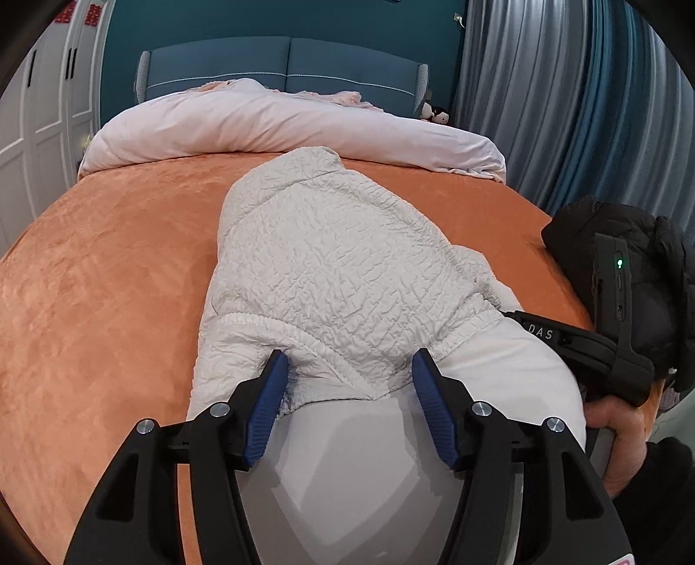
Prompt: How far back from the lens is the spot at (290,163)? A rough figure will do. Tell me briefly.
Response: About 8in.

Prompt: Between the spot at (221,328) and the spot at (273,254), how much farther out is the latter? A rough figure will do. Tell me briefly.
Response: The spot at (273,254) sits 1in further back.

Prompt: Camera-to-spot at (511,109) range? A rough figure will do. Tell me briefly.
Response: Around 46in.

Prompt: How far away from the viewer does the spot at (319,67) sit? A rough figure will do. Tell me briefly.
Response: 47in or so.

Prompt: Find the real distance, not the image one, between the spot at (273,254) and the spot at (511,109). A rough figure will do. Tell me briefly.
Response: Somewhere around 73in.

Prompt: How much is the distance from the spot at (181,385) to the spot at (221,328)? A rough figure will do. Tell me briefly.
Response: 4in

